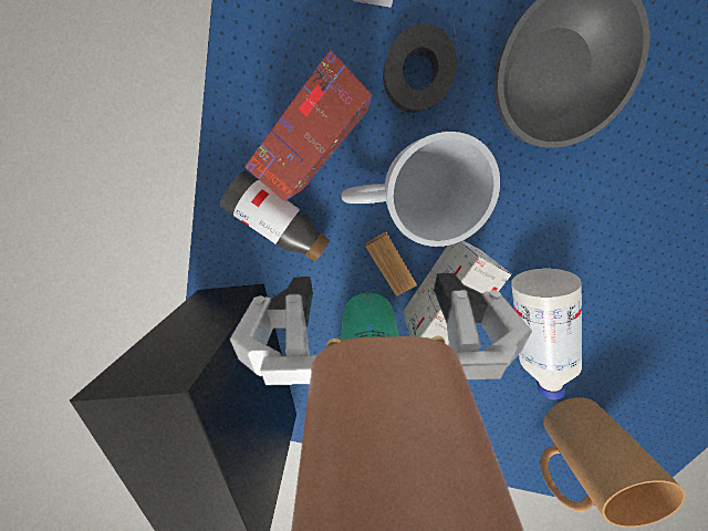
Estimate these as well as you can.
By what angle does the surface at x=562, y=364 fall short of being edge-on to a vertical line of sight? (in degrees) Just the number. 83
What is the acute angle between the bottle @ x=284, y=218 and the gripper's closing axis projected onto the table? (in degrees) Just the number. 38
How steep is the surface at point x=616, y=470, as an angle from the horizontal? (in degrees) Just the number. 90
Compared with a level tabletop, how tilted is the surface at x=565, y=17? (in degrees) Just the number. 40
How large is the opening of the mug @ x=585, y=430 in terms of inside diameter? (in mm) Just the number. 85
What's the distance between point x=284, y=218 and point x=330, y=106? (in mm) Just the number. 113
